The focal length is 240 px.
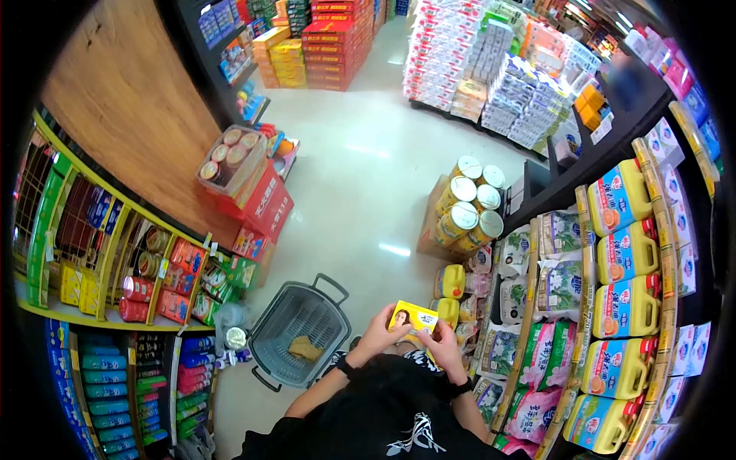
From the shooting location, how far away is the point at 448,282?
125.0cm

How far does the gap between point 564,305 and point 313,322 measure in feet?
3.978

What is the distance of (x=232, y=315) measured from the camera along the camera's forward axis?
1.189 metres

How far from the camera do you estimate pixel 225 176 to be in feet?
2.796

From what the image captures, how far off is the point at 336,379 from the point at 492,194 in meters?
1.112

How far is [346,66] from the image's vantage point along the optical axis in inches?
67.97

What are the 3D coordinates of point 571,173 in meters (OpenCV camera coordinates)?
(0.733, -0.224, 0.605)

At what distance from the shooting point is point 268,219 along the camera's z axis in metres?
1.282

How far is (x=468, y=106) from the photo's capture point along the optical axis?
5.366 ft

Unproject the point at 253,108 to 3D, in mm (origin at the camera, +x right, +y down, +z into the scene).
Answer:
(-610, -655, 981)

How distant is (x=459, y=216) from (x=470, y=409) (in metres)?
0.820

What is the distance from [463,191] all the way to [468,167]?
159mm

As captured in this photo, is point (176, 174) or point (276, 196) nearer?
point (176, 174)

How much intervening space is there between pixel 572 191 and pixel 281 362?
4.944ft

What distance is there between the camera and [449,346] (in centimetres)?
42.5

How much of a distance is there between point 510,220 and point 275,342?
1.380 m

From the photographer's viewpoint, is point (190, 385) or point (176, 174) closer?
point (176, 174)

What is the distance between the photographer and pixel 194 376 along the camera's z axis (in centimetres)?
88.0

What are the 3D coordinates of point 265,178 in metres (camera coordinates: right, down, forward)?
(-0.554, -0.293, 1.118)

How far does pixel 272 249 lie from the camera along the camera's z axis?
1469mm
